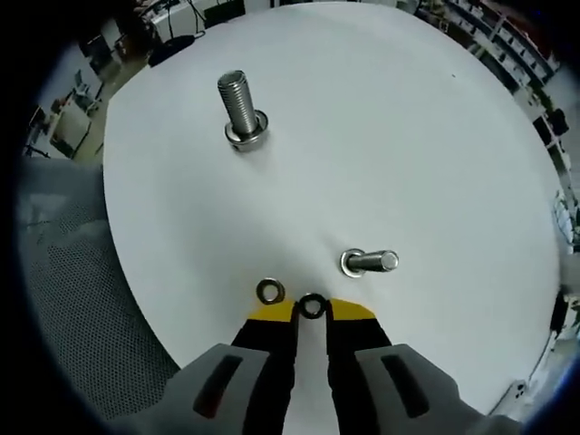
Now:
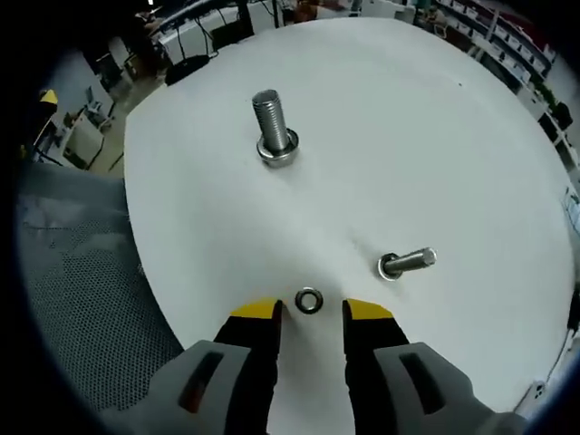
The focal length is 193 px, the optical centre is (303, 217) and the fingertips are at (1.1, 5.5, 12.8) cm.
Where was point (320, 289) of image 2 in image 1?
[282, 281]
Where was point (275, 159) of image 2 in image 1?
[243, 142]
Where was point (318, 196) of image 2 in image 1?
[285, 183]
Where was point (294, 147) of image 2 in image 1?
[263, 130]
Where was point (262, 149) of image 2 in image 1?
[230, 132]
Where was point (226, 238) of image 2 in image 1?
[192, 226]
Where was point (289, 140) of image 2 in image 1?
[258, 123]
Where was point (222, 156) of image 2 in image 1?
[193, 139]
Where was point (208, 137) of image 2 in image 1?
[182, 119]
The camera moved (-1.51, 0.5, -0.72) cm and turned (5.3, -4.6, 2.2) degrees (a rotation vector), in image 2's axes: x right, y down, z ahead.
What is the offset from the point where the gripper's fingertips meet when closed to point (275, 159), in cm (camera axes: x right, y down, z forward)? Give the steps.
Same point in image 1: (243, 142)
Lens distortion: too large to triangulate
Depth ≈ 15.4 cm
Right of the camera ≈ -2.4 cm
Down from the camera ≈ -4.9 cm
Offset = (right, down, depth) − fingertips = (-2.4, -4.9, 15.4) − (1.1, 5.5, 12.8) = (-3.5, -10.4, 2.6) cm
Between the fingers? no
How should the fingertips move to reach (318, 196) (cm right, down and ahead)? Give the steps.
Same point in image 1: (285, 183)
Lens distortion: small
With the camera's turn undone = (285, 183) rotated by (-5.3, 4.6, -2.2) degrees = (300, 202)
Parallax in x = 300 − 318 = -18 px
Pixels from centre = 300 − 303 = -3 px
Depth = (focal length × move right − pixels from centre × move ahead) / parallax = (193 × (-1.51) − (-3) × (-0.72)) / (-18) = (-291.43 − 2.16) / (-18) = -293.59 / (-18) = 16.3 cm
Right of the camera = (x − centre x) × depth / focal length = (318 − 303) × 16.3 / 193 = 1.3 cm
Down from the camera = (y − centre y) × depth / focal length = (196 − 217) × 16.3 / 193 = -1.8 cm
Offset = (right, down, depth) − fingertips = (1.3, -1.8, 16.3) − (1.1, 5.5, 12.8) = (0.2, -7.3, 3.5) cm
Between the fingers? no
